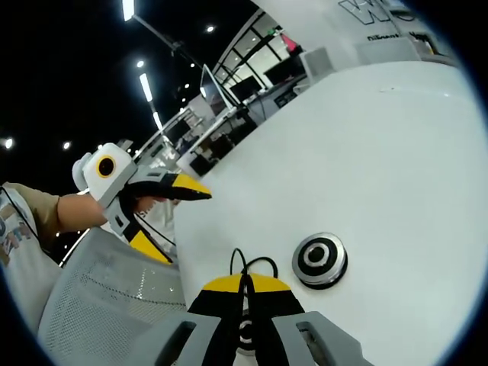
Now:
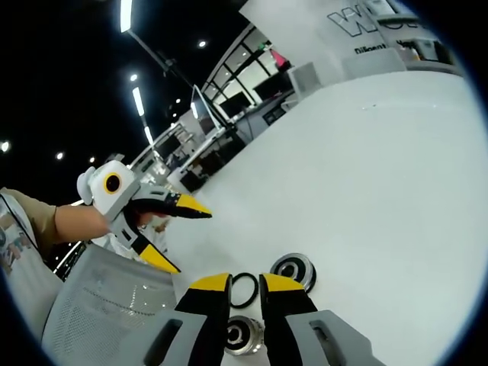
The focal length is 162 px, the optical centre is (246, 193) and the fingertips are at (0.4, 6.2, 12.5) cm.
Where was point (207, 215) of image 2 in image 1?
[206, 195]
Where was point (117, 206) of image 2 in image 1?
[112, 191]
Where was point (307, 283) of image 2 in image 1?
[338, 271]
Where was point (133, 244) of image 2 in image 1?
[125, 231]
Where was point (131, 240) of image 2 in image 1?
[123, 226]
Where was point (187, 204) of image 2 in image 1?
[184, 184]
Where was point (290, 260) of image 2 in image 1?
[320, 241]
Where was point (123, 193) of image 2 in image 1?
[118, 177]
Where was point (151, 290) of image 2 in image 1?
[159, 274]
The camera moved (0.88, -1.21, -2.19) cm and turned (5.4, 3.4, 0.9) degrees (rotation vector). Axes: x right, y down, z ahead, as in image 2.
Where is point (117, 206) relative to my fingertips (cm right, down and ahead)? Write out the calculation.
Same point in image 1: (112, 191)
Lens distortion: too large to triangulate
Estimated depth ≈ 16.9 cm
Right of the camera ≈ -17.5 cm
Down from the camera ≈ 1.8 cm
From the fingertips = (right, down, depth) − fingertips = (-17.5, 1.8, 16.9) − (0.4, 6.2, 12.5) = (-17.9, -4.4, 4.4) cm
Between the fingers? no
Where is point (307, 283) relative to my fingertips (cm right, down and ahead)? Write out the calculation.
Same point in image 1: (338, 271)
Lens distortion: too large to triangulate
Estimated depth ≈ 11.2 cm
Right of the camera ≈ 5.1 cm
Down from the camera ≈ 7.5 cm
From the fingertips = (right, down, depth) − fingertips = (5.1, 7.5, 11.2) − (0.4, 6.2, 12.5) = (4.7, 1.3, -1.3) cm
Between the fingers? maybe
